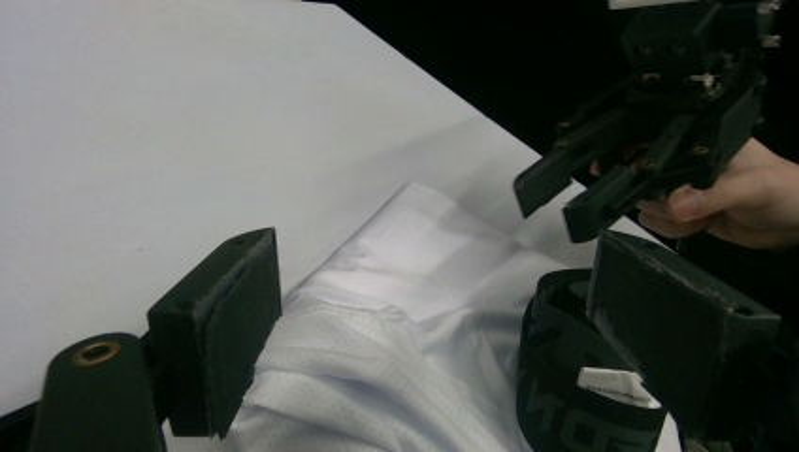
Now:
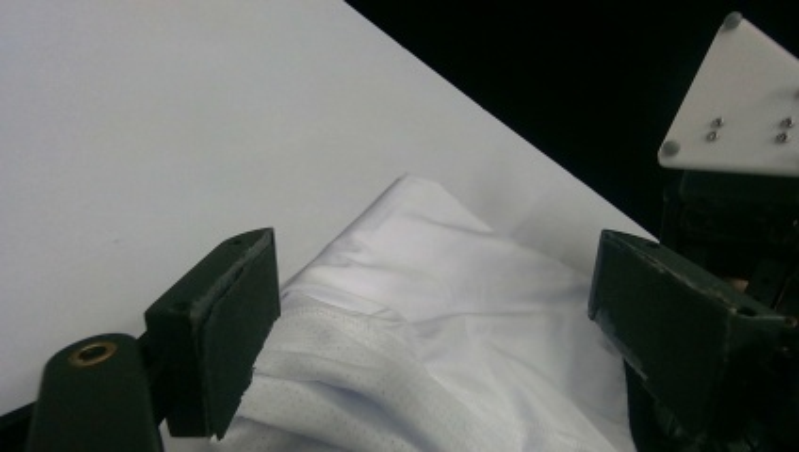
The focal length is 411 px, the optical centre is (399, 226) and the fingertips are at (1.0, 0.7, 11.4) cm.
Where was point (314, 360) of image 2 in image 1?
[322, 354]
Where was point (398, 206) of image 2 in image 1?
[402, 213]
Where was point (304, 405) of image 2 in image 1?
[314, 397]
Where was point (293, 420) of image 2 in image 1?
[304, 410]
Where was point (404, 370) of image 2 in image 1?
[406, 360]
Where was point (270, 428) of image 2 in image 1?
[284, 417]
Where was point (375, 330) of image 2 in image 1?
[380, 323]
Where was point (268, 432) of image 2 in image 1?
[283, 421]
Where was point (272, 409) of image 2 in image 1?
[285, 400]
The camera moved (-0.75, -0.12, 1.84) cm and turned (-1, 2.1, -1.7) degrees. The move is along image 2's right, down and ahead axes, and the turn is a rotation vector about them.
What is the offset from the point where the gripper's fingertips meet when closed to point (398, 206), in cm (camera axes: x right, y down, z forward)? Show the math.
In image 1: (402, 213)
Lens distortion: small
Corrected for the turn = (402, 213) rotated by (1, -2.1, 1.7) degrees = (387, 206)
Parallax in x = 387 - 398 = -11 px
Pixels from centre = 387 - 399 = -12 px
Depth = (focal length * move right - pixels from centre * move ahead) / parallax = (411 * (-0.75) - (-12) * 1.84) / (-11) = (-308.25 - (-22.08)) / (-11) = -286.17 / (-11) = 26.0 cm
Right of the camera = (x - centre x) * depth / focal length = (398 - 399) * 26.0 / 411 = -0.1 cm
Down from the camera = (y - centre y) * depth / focal length = (206 - 226) * 26.0 / 411 = -1.3 cm
From the fingertips = (right, down, depth) - fingertips = (-0.1, -1.3, 26.0) - (1.0, 0.7, 11.4) = (-1.1, -2.0, 14.6) cm
Between the fingers? no
